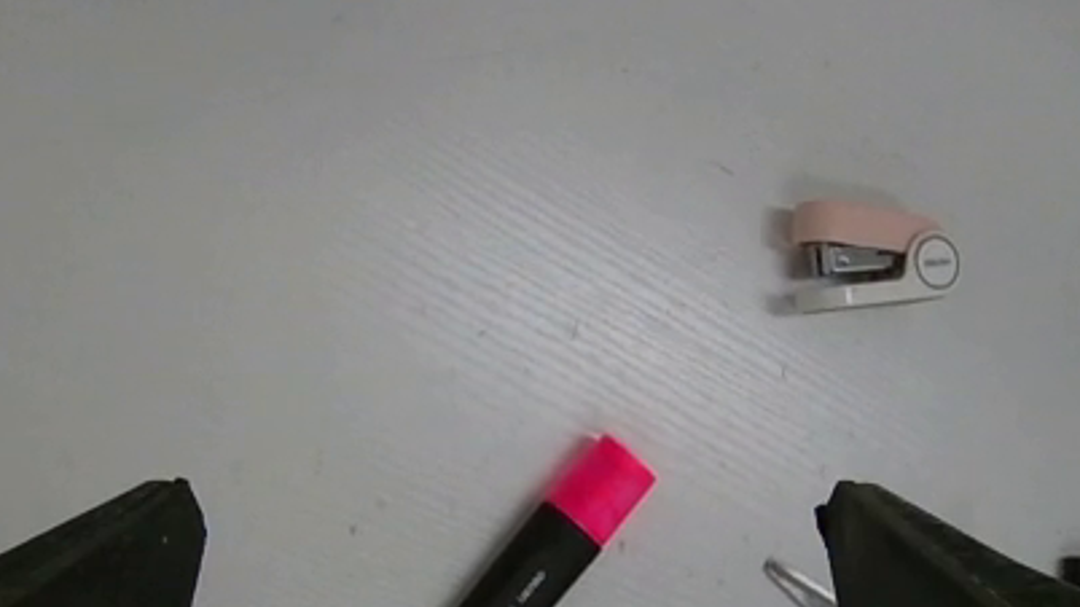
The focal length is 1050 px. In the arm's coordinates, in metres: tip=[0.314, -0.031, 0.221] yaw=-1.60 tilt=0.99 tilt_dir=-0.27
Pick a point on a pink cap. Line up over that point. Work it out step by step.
Pink cap: at (608, 482)
Going straight down, the gripper lands at: (318, 472)
Gap right in the image ≈ 0.098 m
Gap up in the image ≈ -0.004 m
Image right, in the arm's axes = (cos(yaw), sin(yaw)) = (cos(-1.60), sin(-1.60)) = (-0.029, -1.000)
Image up, in the arm's axes = (-sin(yaw), cos(yaw)) = (1.000, -0.029)
Move = gap right × image right + gap up × image up = 0.098 × (-0.029, -1.000) + (-0.004) × (1.000, -0.029) = (-0.007, -0.098) m
Goal = tip + move = (0.314, -0.031) + (-0.007, -0.098) = (0.307, -0.129) m
Distance to move = √((-0.007)² + (-0.098)²) = 0.098 m
Lined up to begin with (within 0.02 m)? 0.098 ≥ 0.02, so no
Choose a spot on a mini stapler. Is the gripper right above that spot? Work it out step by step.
Mini stapler: at (871, 253)
Going straight down, the gripper lands at: (318, 472)
Gap right in the image ≈ 0.204 m
Gap up in the image ≈ 0.081 m
Image right, in the arm's axes = (cos(yaw), sin(yaw)) = (cos(-1.60), sin(-1.60)) = (-0.029, -1.000)
Image up, in the arm's axes = (-sin(yaw), cos(yaw)) = (1.000, -0.029)
Move = gap right × image right + gap up × image up = 0.204 × (-0.029, -1.000) + 0.081 × (1.000, -0.029) = (0.075, -0.206) m
Goal = tip + move = (0.314, -0.031) + (0.075, -0.206) = (0.389, -0.237) m
Distance to move = √(0.075² + (-0.206)²) = 0.219 m
Lined up (within 0.02 m)? 0.219 ≥ 0.02, so no
